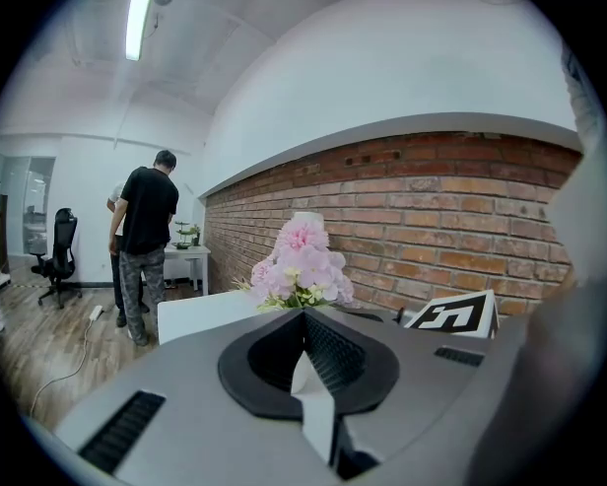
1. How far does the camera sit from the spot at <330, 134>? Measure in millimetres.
470 millimetres
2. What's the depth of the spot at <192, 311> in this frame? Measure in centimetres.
43.6 centimetres
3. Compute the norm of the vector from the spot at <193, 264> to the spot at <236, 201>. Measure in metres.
1.412 metres
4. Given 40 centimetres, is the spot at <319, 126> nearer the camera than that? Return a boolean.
false
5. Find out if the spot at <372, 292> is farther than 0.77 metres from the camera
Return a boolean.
false
